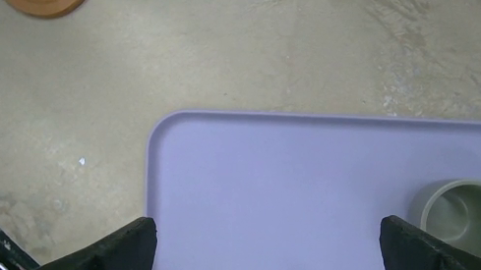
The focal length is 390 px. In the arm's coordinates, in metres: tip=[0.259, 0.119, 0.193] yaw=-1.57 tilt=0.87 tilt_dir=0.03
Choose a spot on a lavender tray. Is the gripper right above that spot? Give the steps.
Lavender tray: pixel (269, 203)
Going straight down, the gripper lands at: (277, 195)
Offset right in the picture ≈ -0.007 m
Offset up in the picture ≈ -0.006 m
Picture right, in the arm's axes = (cos(yaw), sin(yaw)) = (cos(-1.57), sin(-1.57)) = (0.001, -1.000)
Picture up, in the arm's axes = (-sin(yaw), cos(yaw)) = (1.000, 0.001)
Move = offset right × picture right + offset up × picture up = -0.007 × (0.001, -1.000) + (-0.006) × (1.000, 0.001) = (-0.006, 0.007) m
Target = tip + move = (0.259, 0.119) + (-0.006, 0.007) = (0.253, 0.126) m
Distance to move = √((-0.006)² + 0.007²) = 0.009 m
Lined up (within 0.02 m)? 0.009 < 0.02, so yes
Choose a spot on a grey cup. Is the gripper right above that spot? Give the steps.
Grey cup: pixel (465, 213)
Going straight down, the gripper lands at: (277, 195)
Offset right in the picture ≈ 0.154 m
Offset up in the picture ≈ -0.014 m
Picture right, in the arm's axes = (cos(yaw), sin(yaw)) = (cos(-1.57), sin(-1.57)) = (0.001, -1.000)
Picture up, in the arm's axes = (-sin(yaw), cos(yaw)) = (1.000, 0.001)
Move = offset right × picture right + offset up × picture up = 0.154 × (0.001, -1.000) + (-0.014) × (1.000, 0.001) = (-0.014, -0.154) m
Target = tip + move = (0.259, 0.119) + (-0.014, -0.154) = (0.245, -0.035) m
Distance to move = √((-0.014)² + (-0.154)²) = 0.155 m
Lined up (within 0.02 m)? 0.155 ≥ 0.02, so no
